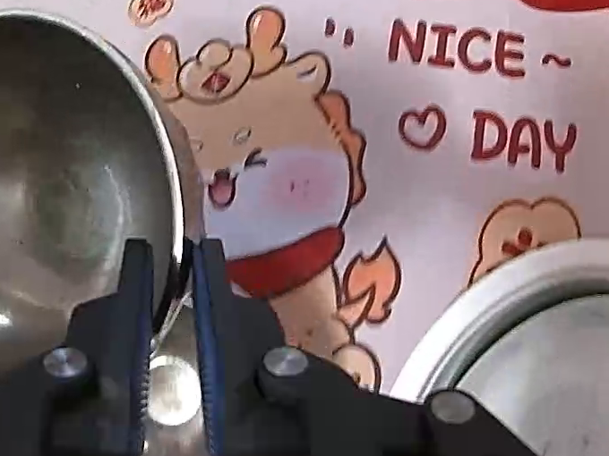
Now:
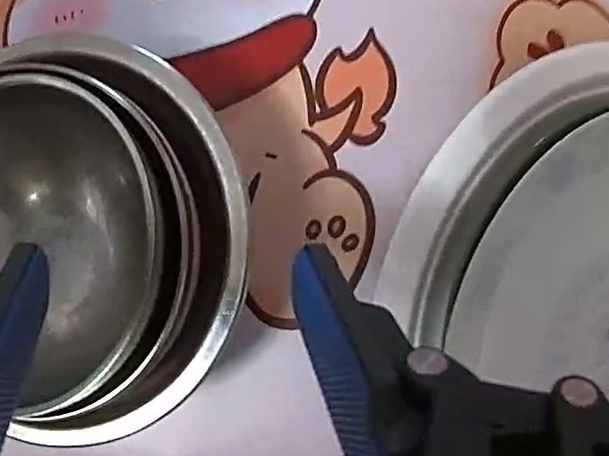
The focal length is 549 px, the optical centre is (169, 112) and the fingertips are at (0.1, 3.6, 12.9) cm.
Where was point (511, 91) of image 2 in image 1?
[485, 287]
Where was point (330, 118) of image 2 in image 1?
[352, 305]
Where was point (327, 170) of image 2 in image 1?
[348, 342]
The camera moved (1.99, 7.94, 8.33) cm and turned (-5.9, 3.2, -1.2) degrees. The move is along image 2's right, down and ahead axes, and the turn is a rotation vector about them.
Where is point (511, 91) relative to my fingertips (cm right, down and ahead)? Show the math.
In image 1: (485, 287)
Lens distortion: too large to triangulate
Depth: about 17.8 cm
Right of the camera: about 12.9 cm
Down from the camera: about -0.8 cm
From the fingertips = (right, down, depth) - fingertips = (12.9, -0.8, 17.8) - (0.1, 3.6, 12.9) = (12.8, -4.4, 4.9) cm
Is that point where the fingertips would close? no
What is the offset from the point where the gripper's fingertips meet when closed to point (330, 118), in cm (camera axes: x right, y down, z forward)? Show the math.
In image 1: (352, 305)
Lens distortion: too large to triangulate
Depth: about 21.7 cm
Right of the camera: about 6.5 cm
Down from the camera: about 0.3 cm
From the fingertips = (right, down, depth) - fingertips = (6.5, 0.3, 21.7) - (0.1, 3.6, 12.9) = (6.4, -3.3, 8.8) cm
Is that point where the fingertips would close? no
